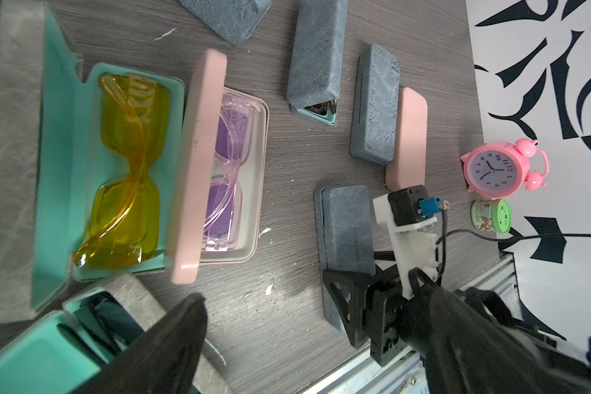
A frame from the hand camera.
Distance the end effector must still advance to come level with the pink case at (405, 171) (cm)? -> 27.4 cm
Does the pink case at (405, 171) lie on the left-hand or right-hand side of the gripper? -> right
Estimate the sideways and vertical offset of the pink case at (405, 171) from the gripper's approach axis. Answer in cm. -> right by 14.3 cm; down by 8.1 cm
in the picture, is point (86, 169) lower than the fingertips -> no
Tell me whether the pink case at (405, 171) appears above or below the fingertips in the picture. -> above
